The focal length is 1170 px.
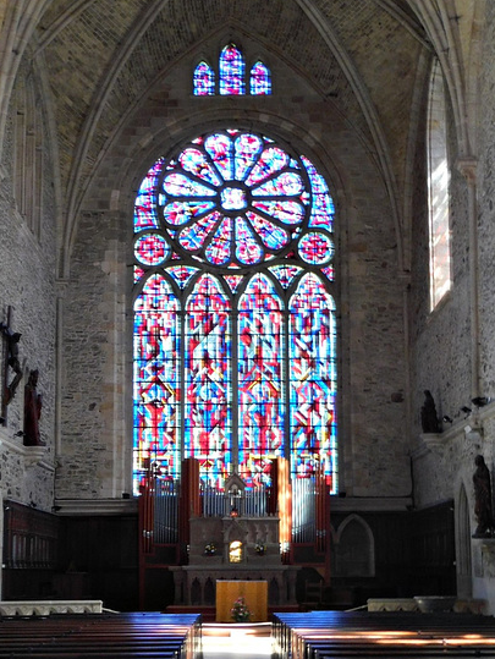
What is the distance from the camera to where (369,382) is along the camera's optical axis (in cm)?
2722

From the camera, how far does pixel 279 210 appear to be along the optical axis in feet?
94.0

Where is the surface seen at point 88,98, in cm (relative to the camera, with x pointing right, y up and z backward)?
(-365, 530, -2690)

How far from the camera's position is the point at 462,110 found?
20.3m

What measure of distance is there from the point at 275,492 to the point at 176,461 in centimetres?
274

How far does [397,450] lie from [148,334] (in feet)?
21.2

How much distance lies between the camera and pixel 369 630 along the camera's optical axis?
13.7m

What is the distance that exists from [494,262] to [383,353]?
8857 mm

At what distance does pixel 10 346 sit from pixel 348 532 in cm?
973

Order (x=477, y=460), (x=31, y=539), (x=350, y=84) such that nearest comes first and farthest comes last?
(x=477, y=460) → (x=31, y=539) → (x=350, y=84)

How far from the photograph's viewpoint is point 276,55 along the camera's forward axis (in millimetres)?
28613

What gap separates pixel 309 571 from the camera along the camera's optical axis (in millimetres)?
25780

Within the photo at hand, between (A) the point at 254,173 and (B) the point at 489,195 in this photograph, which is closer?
(B) the point at 489,195

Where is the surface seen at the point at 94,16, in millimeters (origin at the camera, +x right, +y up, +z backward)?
(-3318, 6795, -25478)

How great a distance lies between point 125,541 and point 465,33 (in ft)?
43.4

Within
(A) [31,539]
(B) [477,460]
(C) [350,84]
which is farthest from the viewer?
(C) [350,84]

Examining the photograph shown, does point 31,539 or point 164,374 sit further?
point 164,374

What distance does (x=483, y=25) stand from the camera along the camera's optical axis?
1975 centimetres

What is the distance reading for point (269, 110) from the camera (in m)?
28.5

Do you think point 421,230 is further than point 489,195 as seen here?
Yes

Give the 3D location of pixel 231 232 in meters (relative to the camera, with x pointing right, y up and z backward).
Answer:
(-0.39, 2.35, -28.52)

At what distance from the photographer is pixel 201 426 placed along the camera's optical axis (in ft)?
89.7

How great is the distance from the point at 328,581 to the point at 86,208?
10.4 m
